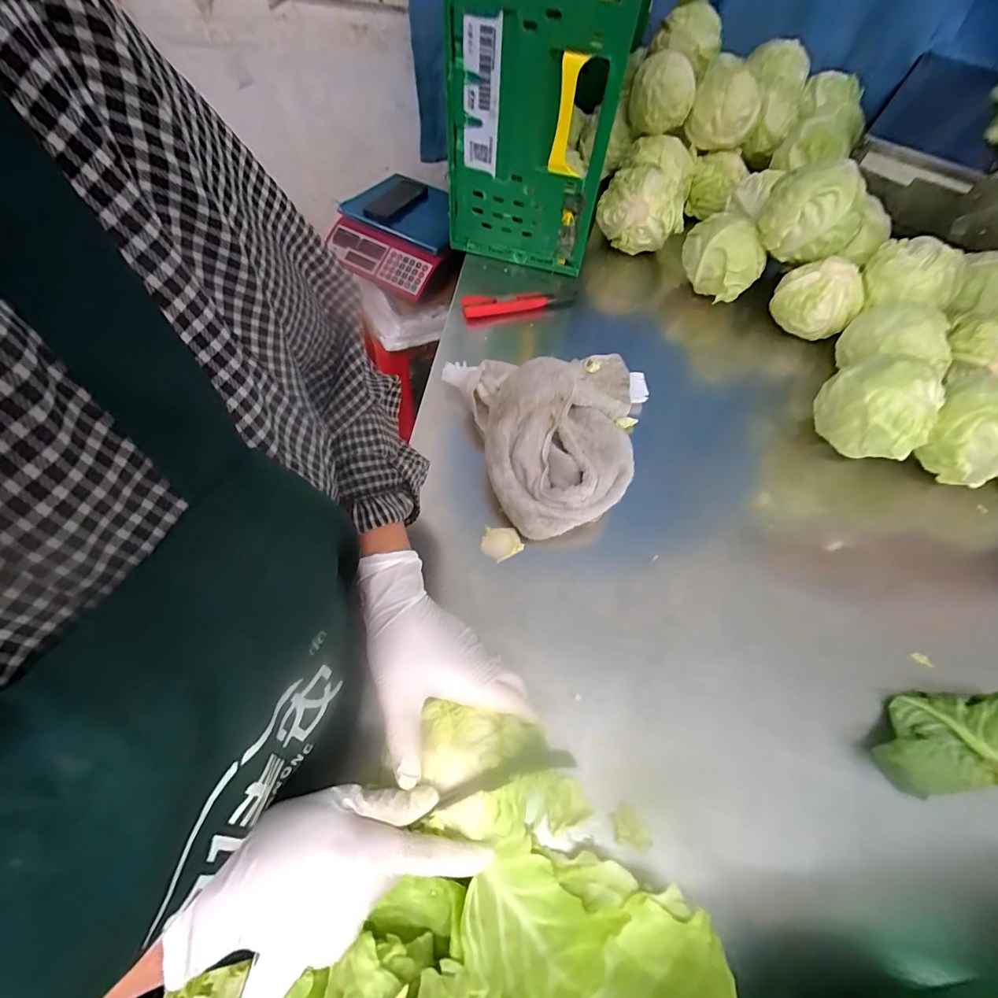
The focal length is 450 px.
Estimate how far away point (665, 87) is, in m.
0.68
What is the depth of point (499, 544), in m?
0.47
